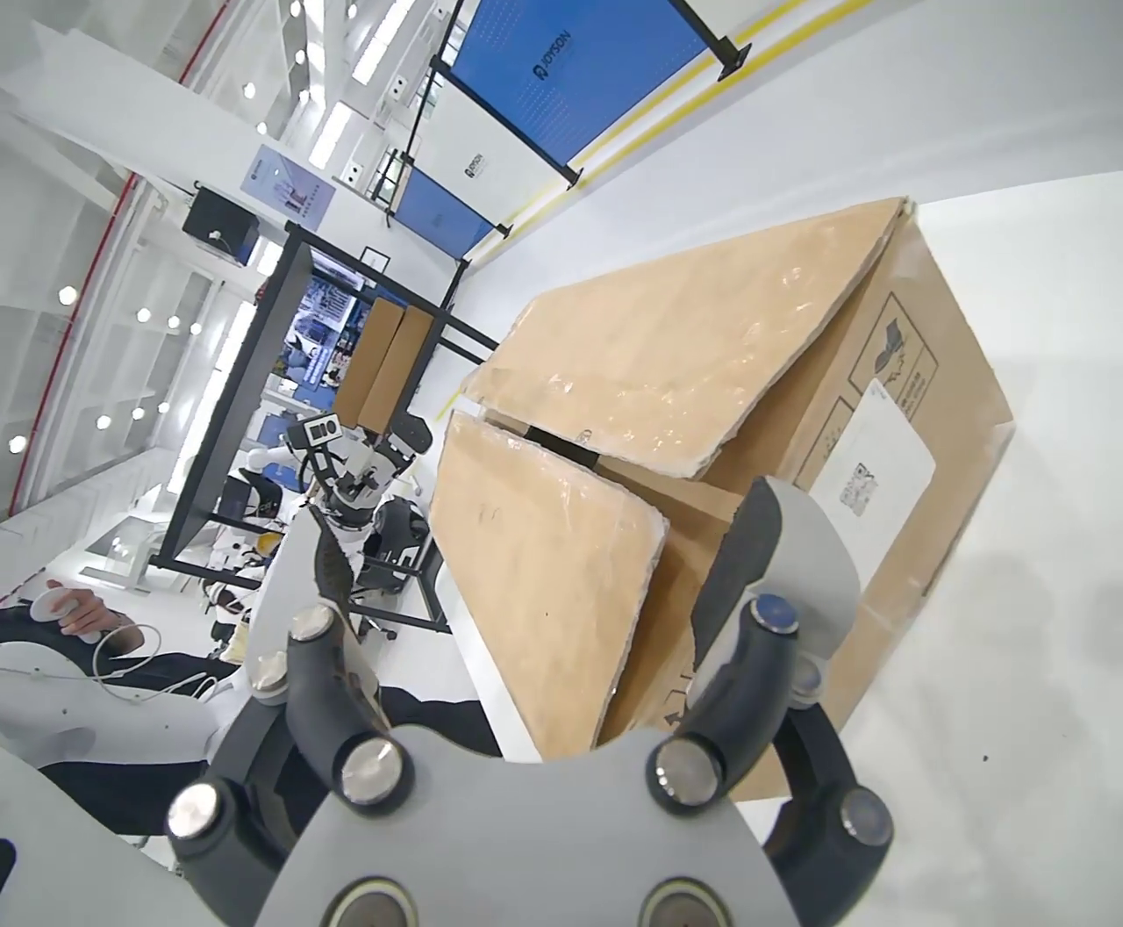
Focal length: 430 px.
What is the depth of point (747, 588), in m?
0.081
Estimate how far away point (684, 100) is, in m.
2.003
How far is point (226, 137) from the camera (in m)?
2.928
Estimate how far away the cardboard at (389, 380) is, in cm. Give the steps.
Real size: about 28.3 cm
Edge pixels: (369, 428), (421, 310)
Size in pixels = sqrt((421 - 369)^2 + (428 - 310)^2) = 129 px
Depth = focal length * real size / size in pixels = 430 * 28.3 / 129 = 94.3 cm
